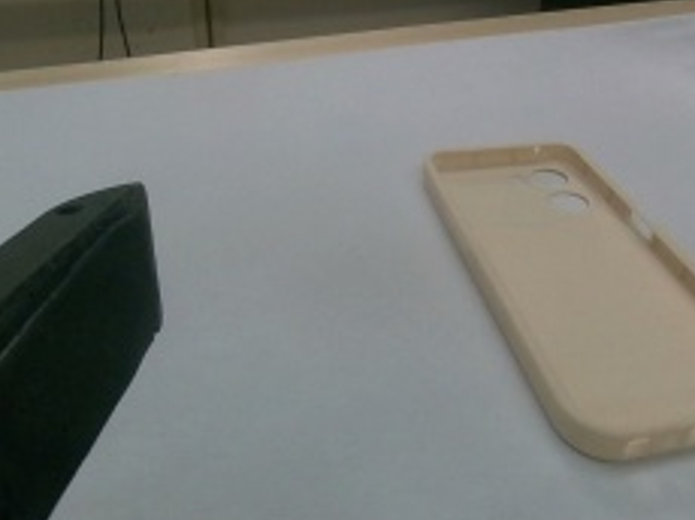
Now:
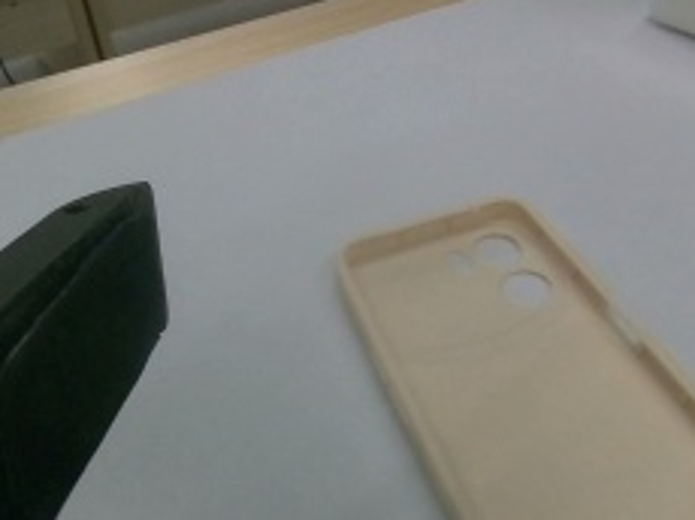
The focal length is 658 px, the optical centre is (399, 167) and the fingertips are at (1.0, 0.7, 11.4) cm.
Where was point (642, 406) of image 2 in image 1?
[647, 274]
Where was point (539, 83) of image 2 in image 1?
[603, 87]
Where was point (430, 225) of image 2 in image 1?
[499, 153]
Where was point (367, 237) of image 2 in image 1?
[450, 150]
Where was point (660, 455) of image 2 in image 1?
[657, 301]
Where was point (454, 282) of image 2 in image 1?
[513, 191]
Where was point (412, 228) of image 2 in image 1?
[485, 151]
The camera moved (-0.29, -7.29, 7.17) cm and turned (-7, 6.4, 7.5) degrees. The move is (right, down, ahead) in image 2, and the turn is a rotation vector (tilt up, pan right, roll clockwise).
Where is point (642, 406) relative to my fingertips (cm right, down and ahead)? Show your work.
In image 1: (647, 274)
Lens distortion: small
Without the rotation = (647, 274) rotated by (7, -6.4, -7.5) degrees = (570, 164)
Disparity in y = 164 - 406 = -242 px
Pixels from centre = 164 - 167 = -3 px
Depth = (focal length × move down - pixels from centre × move ahead) / disparity = (658 × (-7.29) - (-3) × 7.17) / (-242) = (-4796.82 - (-21.51)) / (-242) = -4775.31 / (-242) = 19.7 cm
Right of the camera = (x - centre x) × depth / focal length = (642 - 399) × 19.7 / 658 = 7.3 cm
Down from the camera = (y - centre y) × depth / focal length = (406 - 167) × 19.7 / 658 = 7.2 cm
From the fingertips = (right, down, depth) - fingertips = (7.3, 7.2, 19.7) - (1.0, 0.7, 11.4) = (6.3, 6.5, 8.3) cm
Between the fingers? no
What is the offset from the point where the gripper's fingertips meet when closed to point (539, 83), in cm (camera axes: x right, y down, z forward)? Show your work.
In image 1: (603, 87)
Lens distortion: small
Without the rotation = (603, 87) rotated by (7, -6.4, -7.5) degrees = (512, -14)
Disparity in y = -14 - 83 = -97 px
Pixels from centre = -14 - 167 = -181 px
Depth = (focal length × move down - pixels from centre × move ahead) / disparity = (658 × (-7.29) - (-181) × 7.17) / (-97) = (-4796.82 - (-1297.77)) / (-97) = -3499.05 / (-97) = 36.1 cm
Right of the camera = (x - centre x) × depth / focal length = (539 - 399) × 36.1 / 658 = 7.7 cm
Down from the camera = (y - centre y) × depth / focal length = (83 - 167) × 36.1 / 658 = -4.6 cm
From the fingertips = (right, down, depth) - fingertips = (7.7, -4.6, 36.1) - (1.0, 0.7, 11.4) = (6.7, -5.3, 24.7) cm
Between the fingers? no
